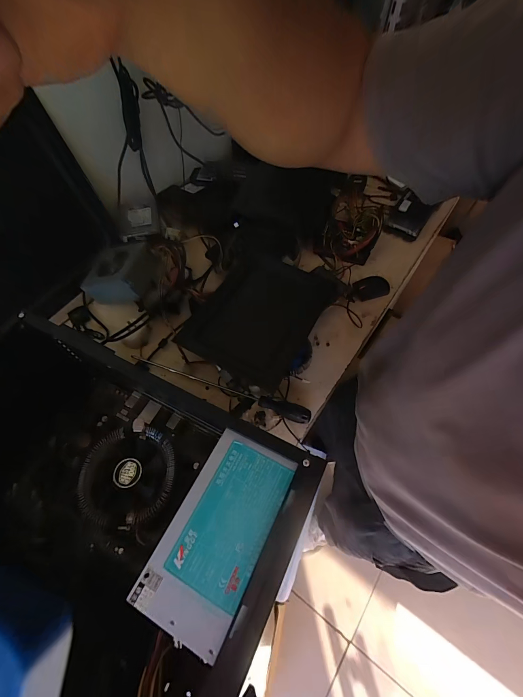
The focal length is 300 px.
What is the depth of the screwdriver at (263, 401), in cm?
62.5
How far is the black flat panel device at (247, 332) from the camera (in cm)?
67.4
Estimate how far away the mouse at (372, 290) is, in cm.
76.5
